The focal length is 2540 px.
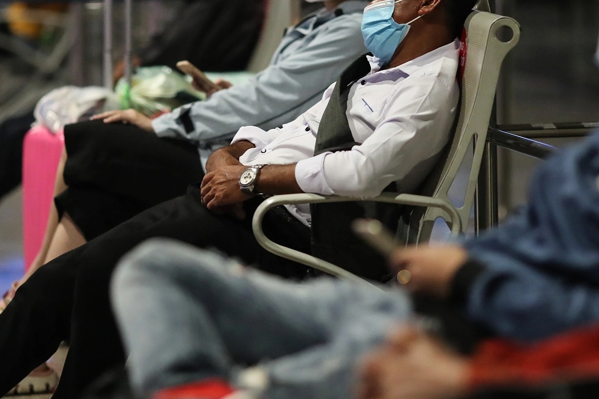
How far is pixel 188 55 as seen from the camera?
9.27 metres

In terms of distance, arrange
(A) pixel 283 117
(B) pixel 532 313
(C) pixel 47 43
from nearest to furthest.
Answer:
(B) pixel 532 313 → (A) pixel 283 117 → (C) pixel 47 43

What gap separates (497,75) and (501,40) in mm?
86

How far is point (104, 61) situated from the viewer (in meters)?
10.6

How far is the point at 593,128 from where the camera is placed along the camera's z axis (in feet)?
20.0

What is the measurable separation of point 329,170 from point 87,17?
788 centimetres

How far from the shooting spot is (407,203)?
5525mm

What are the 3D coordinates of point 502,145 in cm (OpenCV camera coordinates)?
(50, -13, 624)

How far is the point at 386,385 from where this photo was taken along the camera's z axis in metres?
3.20

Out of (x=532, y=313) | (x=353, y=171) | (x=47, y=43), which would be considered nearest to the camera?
(x=532, y=313)

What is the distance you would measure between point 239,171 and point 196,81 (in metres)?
1.94

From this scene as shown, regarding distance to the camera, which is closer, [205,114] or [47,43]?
[205,114]

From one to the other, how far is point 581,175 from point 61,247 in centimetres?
327

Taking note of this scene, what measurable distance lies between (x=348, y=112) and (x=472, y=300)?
235 centimetres

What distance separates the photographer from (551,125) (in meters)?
6.21

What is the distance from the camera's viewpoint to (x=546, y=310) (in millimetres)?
3472

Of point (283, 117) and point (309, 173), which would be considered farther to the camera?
point (283, 117)

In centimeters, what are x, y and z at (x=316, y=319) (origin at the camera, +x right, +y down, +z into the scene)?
(2, 18, 373)

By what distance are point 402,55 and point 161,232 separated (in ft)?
2.53

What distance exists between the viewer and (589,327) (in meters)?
3.47

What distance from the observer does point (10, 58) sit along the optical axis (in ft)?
52.0

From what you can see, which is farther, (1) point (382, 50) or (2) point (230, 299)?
(1) point (382, 50)

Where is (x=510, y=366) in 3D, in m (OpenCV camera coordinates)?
(0.27, 0.22, 3.30)
